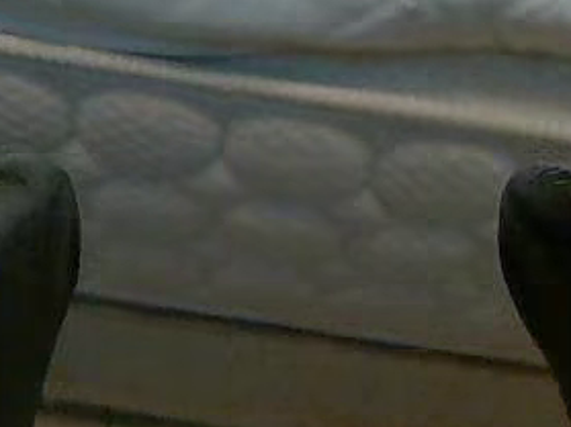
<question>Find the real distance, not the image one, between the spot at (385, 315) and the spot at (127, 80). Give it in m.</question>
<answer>Approximately 0.228 m.</answer>
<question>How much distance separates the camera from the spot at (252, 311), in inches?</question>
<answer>Estimated at 20.8 in.</answer>
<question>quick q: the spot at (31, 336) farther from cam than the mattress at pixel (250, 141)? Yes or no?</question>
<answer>no</answer>
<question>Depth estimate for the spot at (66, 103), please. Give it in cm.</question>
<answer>The spot at (66, 103) sits about 37.6 cm away.</answer>
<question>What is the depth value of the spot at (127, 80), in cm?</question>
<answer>I'd say 36.0 cm.</answer>
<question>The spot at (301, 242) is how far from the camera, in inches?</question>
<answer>The depth is 17.7 in.</answer>
